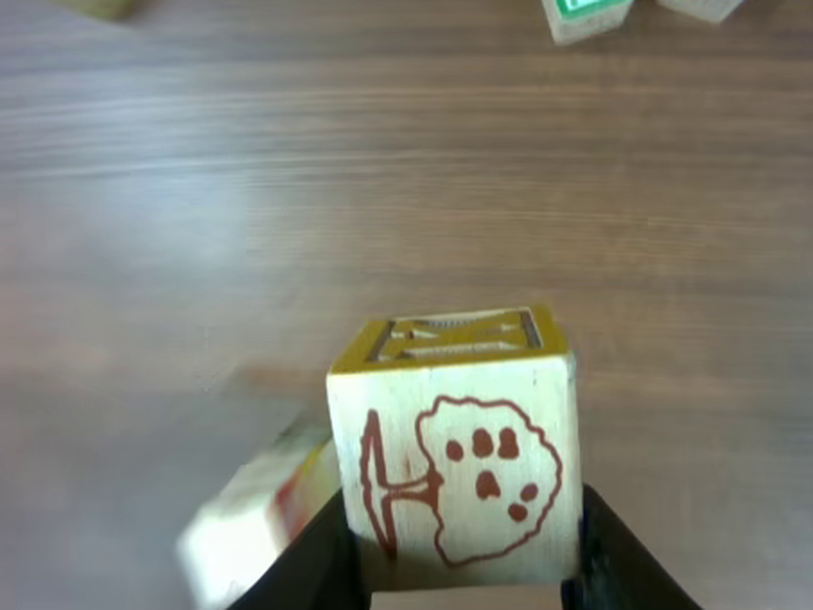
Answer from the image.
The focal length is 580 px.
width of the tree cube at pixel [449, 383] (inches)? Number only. 1.2
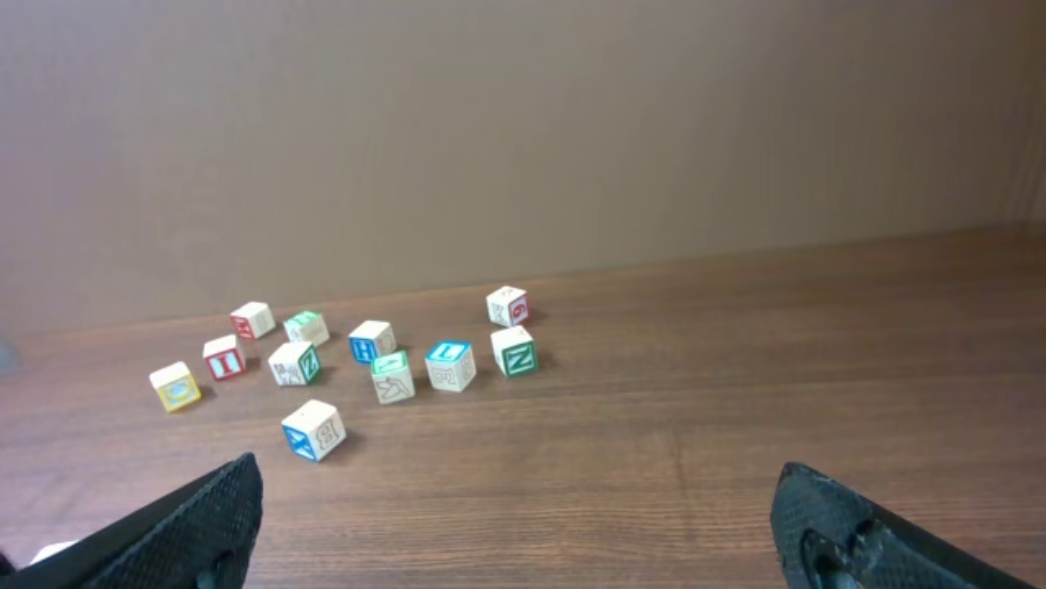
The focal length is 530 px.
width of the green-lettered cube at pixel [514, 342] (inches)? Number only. 1.4
